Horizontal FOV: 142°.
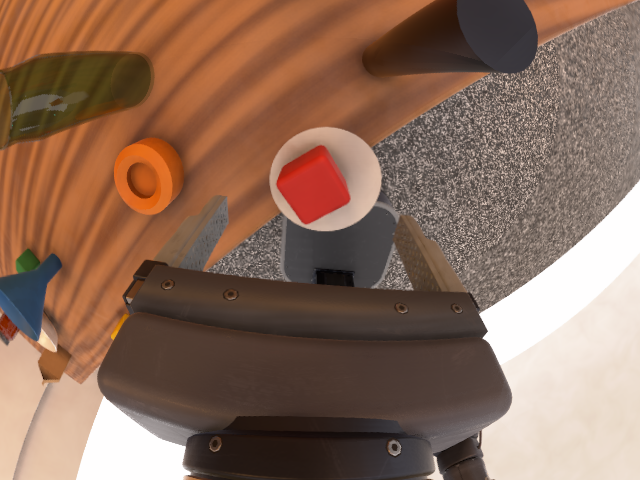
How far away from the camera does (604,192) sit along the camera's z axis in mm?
1119

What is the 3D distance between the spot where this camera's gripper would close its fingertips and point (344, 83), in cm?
11.2

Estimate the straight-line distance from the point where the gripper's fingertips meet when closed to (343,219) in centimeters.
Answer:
8.6

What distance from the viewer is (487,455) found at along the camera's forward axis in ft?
5.583

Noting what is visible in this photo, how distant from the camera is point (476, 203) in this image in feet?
3.994

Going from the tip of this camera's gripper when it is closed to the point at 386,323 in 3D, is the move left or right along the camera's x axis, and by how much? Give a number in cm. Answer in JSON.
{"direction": "right", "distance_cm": 2.3}

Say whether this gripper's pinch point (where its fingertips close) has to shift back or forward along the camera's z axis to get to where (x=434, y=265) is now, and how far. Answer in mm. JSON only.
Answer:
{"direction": "back", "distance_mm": 46}

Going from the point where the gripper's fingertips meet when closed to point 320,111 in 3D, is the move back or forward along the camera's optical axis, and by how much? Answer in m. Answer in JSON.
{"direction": "forward", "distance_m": 0.026}

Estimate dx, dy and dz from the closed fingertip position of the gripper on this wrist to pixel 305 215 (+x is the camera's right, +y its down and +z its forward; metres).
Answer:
(-0.007, -0.004, 0.030)

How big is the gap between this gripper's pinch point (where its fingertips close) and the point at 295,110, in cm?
9.4

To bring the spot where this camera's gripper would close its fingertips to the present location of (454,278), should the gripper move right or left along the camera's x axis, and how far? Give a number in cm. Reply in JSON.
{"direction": "right", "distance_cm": 6.8}

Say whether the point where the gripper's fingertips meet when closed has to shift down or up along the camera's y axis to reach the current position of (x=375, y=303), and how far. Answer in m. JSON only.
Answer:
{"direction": "down", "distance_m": 0.033}

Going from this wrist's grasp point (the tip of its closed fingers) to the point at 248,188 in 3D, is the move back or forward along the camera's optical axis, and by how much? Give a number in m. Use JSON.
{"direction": "forward", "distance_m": 0.062}

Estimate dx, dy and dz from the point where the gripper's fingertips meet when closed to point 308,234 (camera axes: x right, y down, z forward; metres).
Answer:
(-0.041, -0.008, 0.856)

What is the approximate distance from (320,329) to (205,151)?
7.90 inches

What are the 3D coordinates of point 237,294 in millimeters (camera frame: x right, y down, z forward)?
(-24, 16, 70)

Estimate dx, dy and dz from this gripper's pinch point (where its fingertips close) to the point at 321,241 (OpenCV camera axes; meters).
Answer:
(0.010, 0.020, 0.875)

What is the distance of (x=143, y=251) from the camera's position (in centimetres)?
26.4

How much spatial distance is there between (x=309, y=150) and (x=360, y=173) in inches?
1.95

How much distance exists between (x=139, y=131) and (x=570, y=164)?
200.2cm
